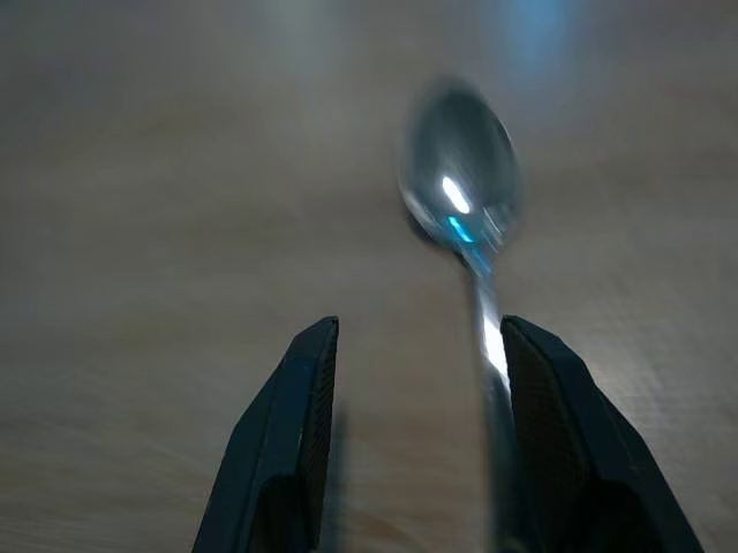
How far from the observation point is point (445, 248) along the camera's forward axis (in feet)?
0.514

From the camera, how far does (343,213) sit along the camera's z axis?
17.5 centimetres

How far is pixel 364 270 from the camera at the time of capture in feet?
0.523

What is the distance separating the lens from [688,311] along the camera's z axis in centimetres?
12.9

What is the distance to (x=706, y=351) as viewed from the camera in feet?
0.404

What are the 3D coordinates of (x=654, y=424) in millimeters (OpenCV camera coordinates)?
(71, 38, 117)

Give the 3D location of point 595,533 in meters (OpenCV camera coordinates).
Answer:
(0.034, 0.039, 0.070)

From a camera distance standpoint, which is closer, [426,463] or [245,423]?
[245,423]

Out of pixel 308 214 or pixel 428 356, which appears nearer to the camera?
pixel 428 356

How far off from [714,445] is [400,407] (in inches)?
3.00

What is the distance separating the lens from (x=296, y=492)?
0.223ft

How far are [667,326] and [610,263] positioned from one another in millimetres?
24

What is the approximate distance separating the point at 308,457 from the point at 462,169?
0.358 ft

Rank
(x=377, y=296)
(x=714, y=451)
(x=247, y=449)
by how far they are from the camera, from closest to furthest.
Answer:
(x=247, y=449) → (x=714, y=451) → (x=377, y=296)

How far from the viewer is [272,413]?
73 millimetres

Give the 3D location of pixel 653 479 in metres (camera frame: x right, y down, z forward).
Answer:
(0.039, 0.029, 0.064)

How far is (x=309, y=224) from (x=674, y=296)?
0.394 feet

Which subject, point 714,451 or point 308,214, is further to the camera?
point 308,214

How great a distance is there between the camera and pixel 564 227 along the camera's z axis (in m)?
0.151

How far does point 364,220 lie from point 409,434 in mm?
78

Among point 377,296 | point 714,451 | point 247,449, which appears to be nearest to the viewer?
point 247,449

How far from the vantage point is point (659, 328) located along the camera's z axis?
0.422 feet

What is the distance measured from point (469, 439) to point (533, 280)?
53mm
